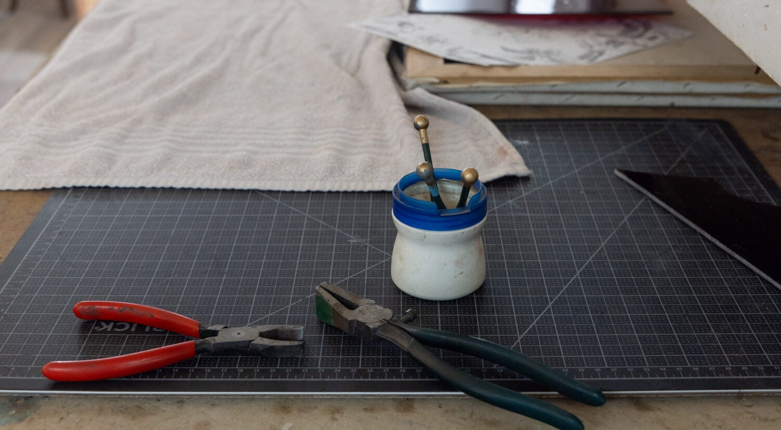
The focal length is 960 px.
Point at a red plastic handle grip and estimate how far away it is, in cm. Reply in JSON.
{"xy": [120, 364], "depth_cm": 69.5}
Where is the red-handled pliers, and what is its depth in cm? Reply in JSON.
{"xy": [173, 353], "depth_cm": 70.3}
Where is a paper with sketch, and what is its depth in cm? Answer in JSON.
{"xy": [521, 38], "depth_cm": 117.8}
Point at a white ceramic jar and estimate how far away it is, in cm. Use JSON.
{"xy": [437, 239], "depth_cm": 74.6}
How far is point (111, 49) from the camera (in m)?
1.20
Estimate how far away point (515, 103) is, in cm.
112.1
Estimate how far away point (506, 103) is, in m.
1.12
